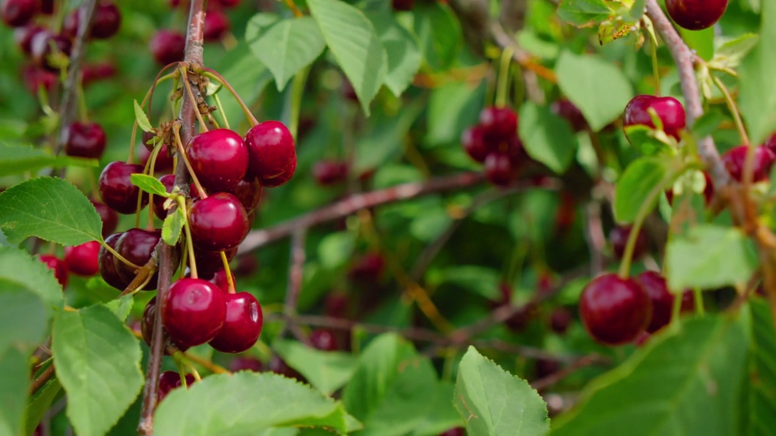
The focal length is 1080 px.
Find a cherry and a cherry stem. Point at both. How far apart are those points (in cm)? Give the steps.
Cherry: pixel (615, 309), depth ≈ 30.4 cm
Cherry stem: pixel (187, 162), depth ≈ 33.0 cm
Gap across the image ≈ 13.2 cm
Depth gap = 33.0 - 30.4 = 2.6 cm
Total distance = √(gap across the image² + depth gap²) = √(13.2² + 2.6²) = 13.5 cm
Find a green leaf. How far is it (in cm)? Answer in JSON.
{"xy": [668, 385], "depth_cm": 26.4}
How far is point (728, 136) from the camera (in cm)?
43.5
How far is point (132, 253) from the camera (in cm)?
34.1
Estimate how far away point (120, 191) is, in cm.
36.0
